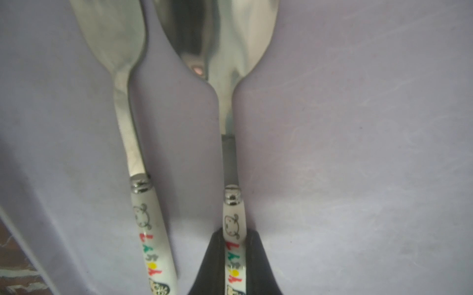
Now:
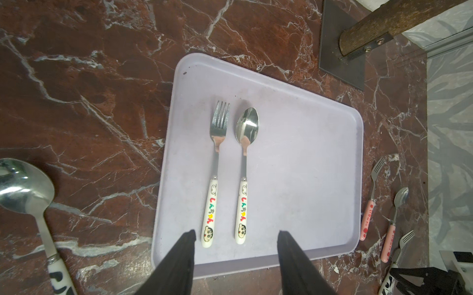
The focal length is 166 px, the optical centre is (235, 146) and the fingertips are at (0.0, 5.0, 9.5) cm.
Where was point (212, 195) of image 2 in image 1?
[142, 229]
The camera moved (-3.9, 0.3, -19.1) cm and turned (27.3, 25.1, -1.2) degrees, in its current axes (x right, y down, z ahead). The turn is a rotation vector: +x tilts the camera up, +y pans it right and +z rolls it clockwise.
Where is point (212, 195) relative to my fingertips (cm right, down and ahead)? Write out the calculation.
In image 1: (142, 229)
Lens distortion: small
With the camera's turn undone = (142, 229) rotated by (-27.3, -25.1, 1.2) degrees = (-185, 536)
Shift in x = -185 - 212 = -397 px
Pixels from centre = -185 - 235 = -420 px
Depth = (focal length * move right - pixels from centre * move ahead) / shift = (166 * (-3.9) - (-420) * (-19.1)) / (-397) = (-647.4 - 8022) / (-397) = -8669.4 / (-397) = 21.8 cm
Right of the camera ~ -3.0 cm
Down from the camera ~ 6.1 cm
Offset = (right, down, depth) - fingertips = (-3.0, 6.1, 21.8) - (0.0, 5.0, 9.5) = (-3.0, 1.1, 12.3) cm
Between the fingers? no
